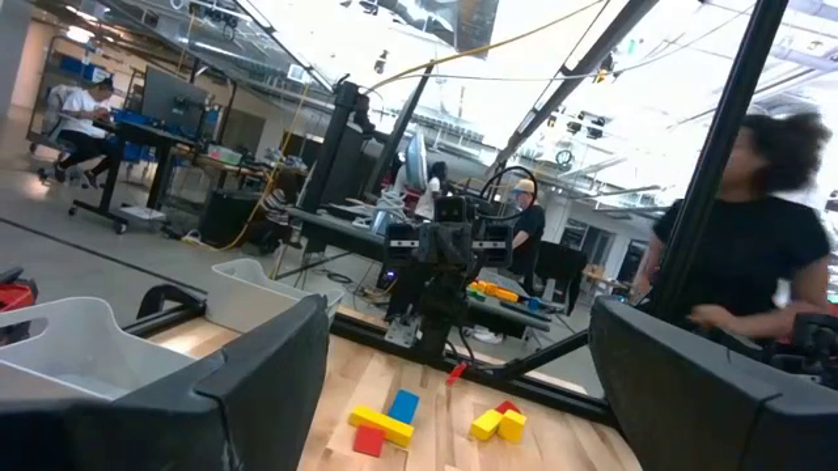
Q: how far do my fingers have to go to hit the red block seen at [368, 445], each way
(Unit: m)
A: 0.070 to the left, 0.310 down, 0.257 forward
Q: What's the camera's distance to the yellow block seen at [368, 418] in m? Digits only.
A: 0.497
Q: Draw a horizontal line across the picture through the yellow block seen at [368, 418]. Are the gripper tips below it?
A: no
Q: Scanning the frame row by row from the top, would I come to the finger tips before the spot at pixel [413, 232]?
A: no
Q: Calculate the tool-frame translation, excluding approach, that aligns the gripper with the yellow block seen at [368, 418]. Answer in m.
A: 0.075 to the left, 0.312 down
